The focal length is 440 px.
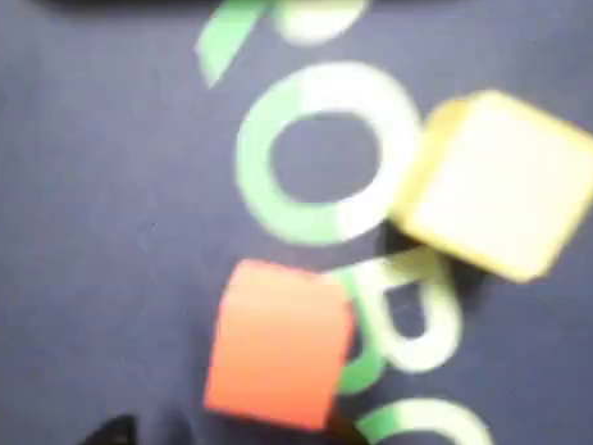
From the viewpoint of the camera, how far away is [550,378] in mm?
108

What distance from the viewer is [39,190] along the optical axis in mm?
100

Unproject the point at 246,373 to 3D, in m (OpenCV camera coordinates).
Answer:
(-0.009, 0.029, 0.082)

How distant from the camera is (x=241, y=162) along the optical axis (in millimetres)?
101

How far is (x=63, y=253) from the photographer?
0.334 feet

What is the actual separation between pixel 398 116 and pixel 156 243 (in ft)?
0.202

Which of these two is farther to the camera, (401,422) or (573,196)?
(401,422)

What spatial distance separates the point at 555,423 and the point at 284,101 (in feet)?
0.330

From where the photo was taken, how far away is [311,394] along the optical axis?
0.273 ft

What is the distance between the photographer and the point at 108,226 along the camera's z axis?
3.96 inches

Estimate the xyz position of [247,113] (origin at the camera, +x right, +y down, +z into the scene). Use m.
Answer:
(-0.011, -0.024, 0.099)

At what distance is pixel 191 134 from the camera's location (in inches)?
3.90

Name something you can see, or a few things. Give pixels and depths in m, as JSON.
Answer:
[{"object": "yellow block", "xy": [507, 186], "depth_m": 0.076}, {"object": "orange block", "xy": [277, 344], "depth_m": 0.081}]

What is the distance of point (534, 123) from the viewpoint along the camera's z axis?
74mm

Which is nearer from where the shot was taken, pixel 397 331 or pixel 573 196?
pixel 573 196

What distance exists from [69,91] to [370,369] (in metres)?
0.094
